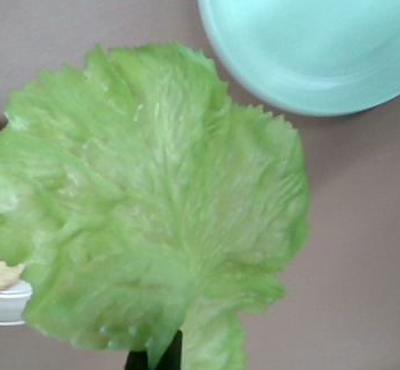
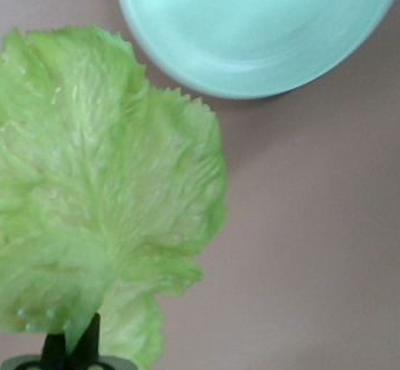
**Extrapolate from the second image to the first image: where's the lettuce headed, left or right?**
right

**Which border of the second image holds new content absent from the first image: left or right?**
right

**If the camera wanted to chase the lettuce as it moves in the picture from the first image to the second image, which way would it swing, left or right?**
left

